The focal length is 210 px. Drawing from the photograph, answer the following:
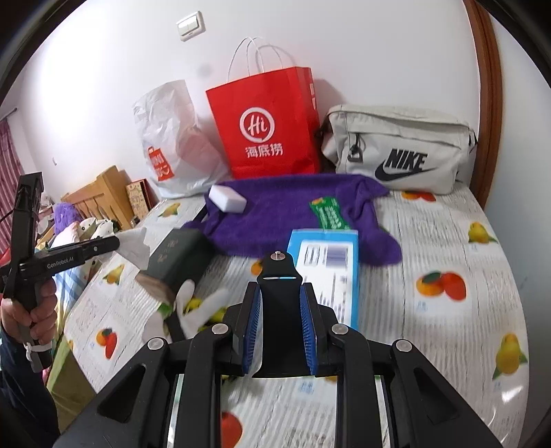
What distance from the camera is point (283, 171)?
49.2cm

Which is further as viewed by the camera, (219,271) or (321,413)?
(219,271)

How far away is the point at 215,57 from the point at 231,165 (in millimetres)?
343

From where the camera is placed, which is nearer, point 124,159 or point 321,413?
point 321,413

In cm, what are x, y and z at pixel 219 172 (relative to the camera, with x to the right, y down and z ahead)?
(-16.6, -16.9, 54.7)

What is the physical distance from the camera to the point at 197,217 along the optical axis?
1.377ft

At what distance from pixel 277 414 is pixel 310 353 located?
16.9 cm

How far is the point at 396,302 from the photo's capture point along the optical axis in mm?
233

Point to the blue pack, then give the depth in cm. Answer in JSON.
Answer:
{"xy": [326, 272], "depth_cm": 22.4}

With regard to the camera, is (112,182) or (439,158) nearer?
(439,158)

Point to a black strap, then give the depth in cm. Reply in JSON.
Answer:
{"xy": [278, 310], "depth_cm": 11.2}

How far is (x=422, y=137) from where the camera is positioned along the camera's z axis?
32.8 cm

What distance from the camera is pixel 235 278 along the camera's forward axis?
1.049ft

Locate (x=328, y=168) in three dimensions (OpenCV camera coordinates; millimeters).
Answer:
(124, -172, 522)

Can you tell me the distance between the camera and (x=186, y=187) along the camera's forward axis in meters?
0.530

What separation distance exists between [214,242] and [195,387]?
314 millimetres

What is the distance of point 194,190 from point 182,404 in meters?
0.567

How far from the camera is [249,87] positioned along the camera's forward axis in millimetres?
375

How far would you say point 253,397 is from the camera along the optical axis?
7.15 inches
